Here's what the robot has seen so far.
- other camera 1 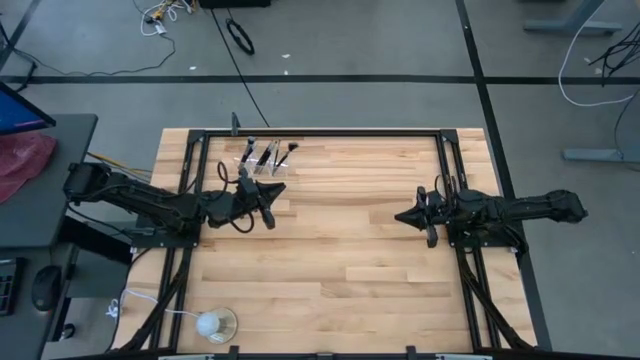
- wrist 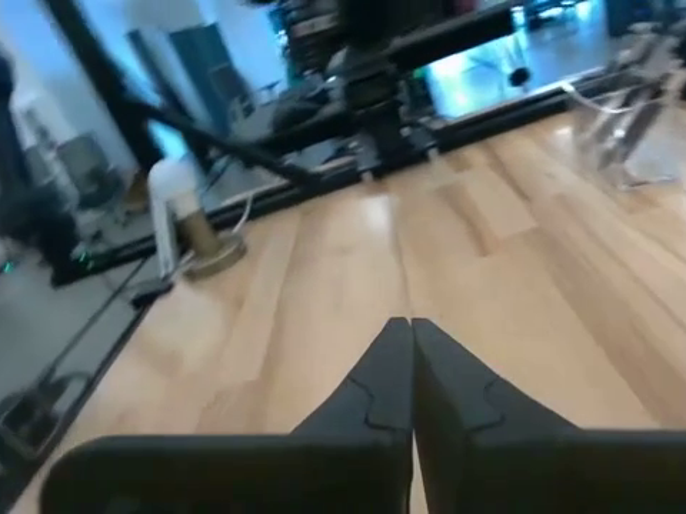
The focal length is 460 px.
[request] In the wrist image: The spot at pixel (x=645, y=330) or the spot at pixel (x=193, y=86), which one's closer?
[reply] The spot at pixel (x=645, y=330).
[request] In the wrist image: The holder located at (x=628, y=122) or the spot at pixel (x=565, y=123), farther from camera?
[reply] The spot at pixel (x=565, y=123).
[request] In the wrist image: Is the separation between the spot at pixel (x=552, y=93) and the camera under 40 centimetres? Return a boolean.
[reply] False
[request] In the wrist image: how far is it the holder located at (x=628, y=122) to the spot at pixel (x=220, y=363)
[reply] 43.6 centimetres.
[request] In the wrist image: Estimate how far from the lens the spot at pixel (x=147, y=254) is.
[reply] 79.8 centimetres.
